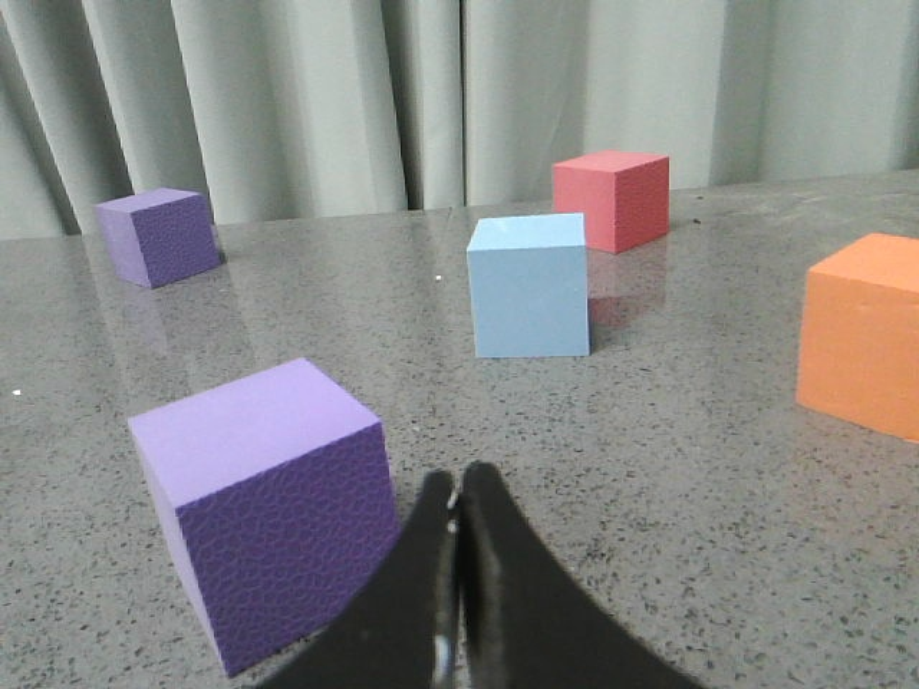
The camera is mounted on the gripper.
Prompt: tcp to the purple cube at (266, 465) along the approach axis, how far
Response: Approx. 7.1cm.

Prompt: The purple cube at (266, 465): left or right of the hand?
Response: The answer is left.

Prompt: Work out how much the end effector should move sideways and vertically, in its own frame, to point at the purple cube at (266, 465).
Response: Shift 5.5cm to the left and 3.3cm down.

